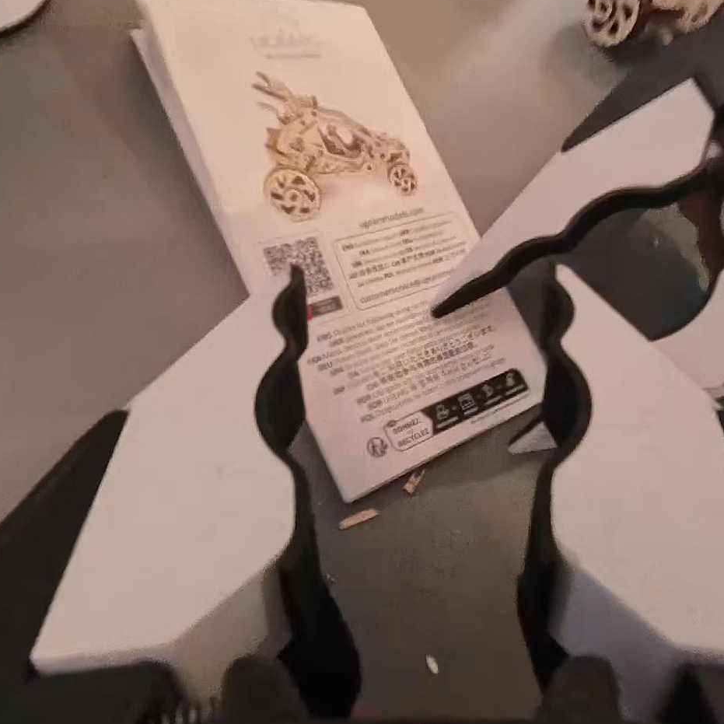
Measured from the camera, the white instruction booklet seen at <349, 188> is 21.0 cm away.
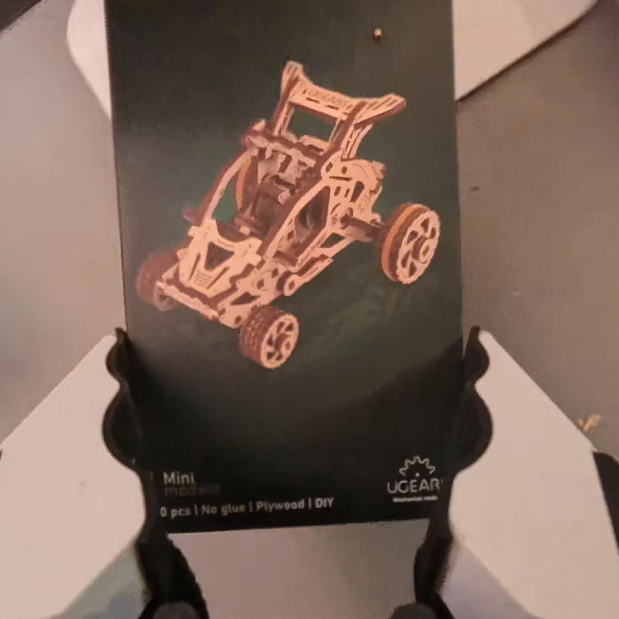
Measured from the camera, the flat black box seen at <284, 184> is 12.8 cm away.
